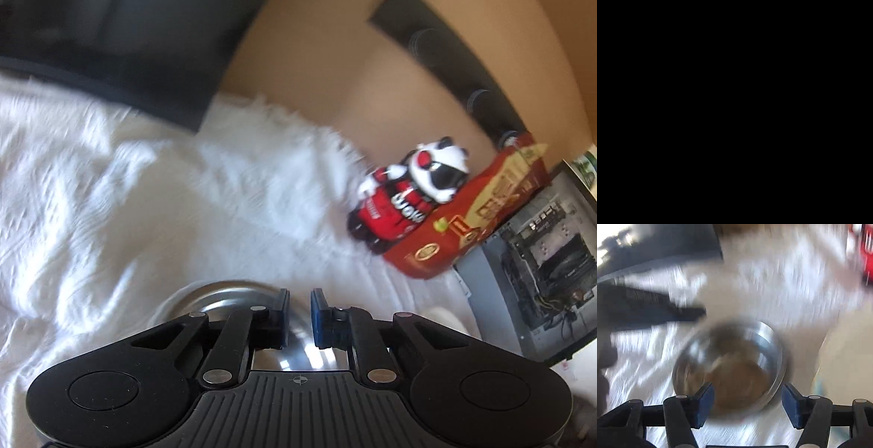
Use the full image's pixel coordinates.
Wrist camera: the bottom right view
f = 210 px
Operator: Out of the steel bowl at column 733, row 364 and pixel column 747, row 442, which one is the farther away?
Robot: the steel bowl at column 733, row 364
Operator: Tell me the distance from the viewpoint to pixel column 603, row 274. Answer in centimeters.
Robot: 70.3 centimeters
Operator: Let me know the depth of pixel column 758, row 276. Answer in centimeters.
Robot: 46.0 centimeters
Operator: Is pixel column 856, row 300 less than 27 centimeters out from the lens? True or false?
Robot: false
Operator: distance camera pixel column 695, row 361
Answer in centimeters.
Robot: 35.6 centimeters
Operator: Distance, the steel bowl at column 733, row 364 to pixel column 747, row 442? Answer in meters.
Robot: 0.137 meters
